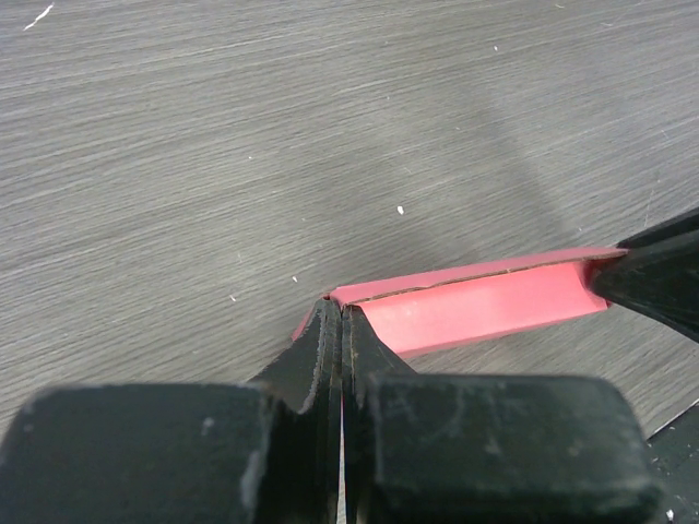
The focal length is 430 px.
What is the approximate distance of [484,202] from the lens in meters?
0.285

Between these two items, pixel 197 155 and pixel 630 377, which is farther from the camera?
pixel 630 377

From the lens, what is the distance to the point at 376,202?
26.4 centimetres

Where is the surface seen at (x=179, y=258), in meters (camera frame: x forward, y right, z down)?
(0.225, -0.090, -0.003)

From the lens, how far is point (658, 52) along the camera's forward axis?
38.7cm

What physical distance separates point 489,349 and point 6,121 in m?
0.294

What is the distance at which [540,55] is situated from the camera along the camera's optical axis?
0.346 metres

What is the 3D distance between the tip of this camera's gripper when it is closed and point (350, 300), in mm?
6

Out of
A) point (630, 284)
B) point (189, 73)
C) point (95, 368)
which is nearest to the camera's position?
point (630, 284)

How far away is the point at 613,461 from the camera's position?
1.20 inches

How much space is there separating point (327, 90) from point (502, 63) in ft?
0.487

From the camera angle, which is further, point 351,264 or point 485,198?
point 485,198

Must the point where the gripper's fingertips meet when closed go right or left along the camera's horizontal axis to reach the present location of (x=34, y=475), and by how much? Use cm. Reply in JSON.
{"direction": "left", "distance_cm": 1.9}

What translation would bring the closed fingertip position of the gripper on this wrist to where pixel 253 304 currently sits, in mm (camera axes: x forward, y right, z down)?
(78, -48, 3)

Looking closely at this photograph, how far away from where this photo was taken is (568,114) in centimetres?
33.2

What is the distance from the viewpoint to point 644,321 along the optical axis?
28.9cm

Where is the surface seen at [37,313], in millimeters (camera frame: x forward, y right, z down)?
(200, -148, 23)

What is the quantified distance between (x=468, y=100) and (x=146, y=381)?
0.274 m

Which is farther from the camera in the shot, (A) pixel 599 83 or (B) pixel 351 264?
(A) pixel 599 83

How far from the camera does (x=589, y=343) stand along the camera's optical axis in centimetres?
27.2

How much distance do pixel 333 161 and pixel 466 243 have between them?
0.099 meters

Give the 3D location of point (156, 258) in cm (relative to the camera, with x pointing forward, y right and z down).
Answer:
(22.2, -10.1, -0.3)

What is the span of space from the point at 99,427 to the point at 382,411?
2.2 centimetres

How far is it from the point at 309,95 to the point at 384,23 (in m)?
0.093

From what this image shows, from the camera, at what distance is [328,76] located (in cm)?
28.6

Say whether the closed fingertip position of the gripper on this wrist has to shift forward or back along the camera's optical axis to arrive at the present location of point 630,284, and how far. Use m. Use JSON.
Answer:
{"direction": "forward", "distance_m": 0.019}

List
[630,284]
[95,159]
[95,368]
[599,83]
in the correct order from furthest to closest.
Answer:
1. [599,83]
2. [95,159]
3. [95,368]
4. [630,284]
